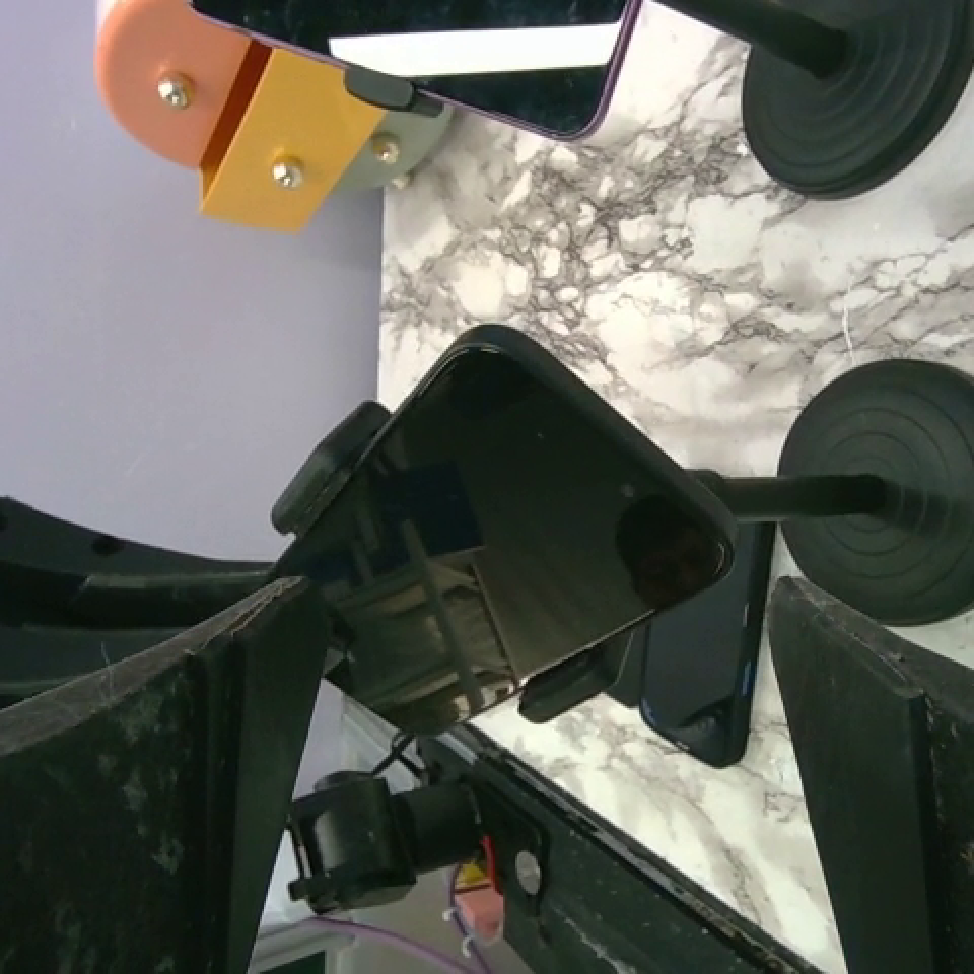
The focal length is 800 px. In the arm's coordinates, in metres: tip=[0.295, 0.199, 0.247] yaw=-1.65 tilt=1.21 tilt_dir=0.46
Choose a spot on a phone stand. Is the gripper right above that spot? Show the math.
Phone stand: at (855, 86)
Spot straight below the gripper: (682, 587)
Offset right in the image ~ -0.065 m (measured in the arm's xy plane; from this camera angle, the point appears right of the landing spot)
Offset up in the image ~ 0.200 m
Image right, in the arm's axes = (cos(yaw), sin(yaw)) = (cos(-1.65), sin(-1.65)) = (-0.079, -0.997)
Image up, in the arm's axes = (-sin(yaw), cos(yaw)) = (0.997, -0.079)
Move = offset right * image right + offset up * image up = -0.065 * (-0.079, -0.997) + 0.200 * (0.997, -0.079) = (0.205, 0.049) m
New position = tip + move = (0.295, 0.199) + (0.205, 0.049) = (0.500, 0.248) m
Distance to move = sqrt(0.205**2 + 0.049**2) = 0.211 m
Lined up (within 0.02 m)? 0.211 >= 0.02, so no
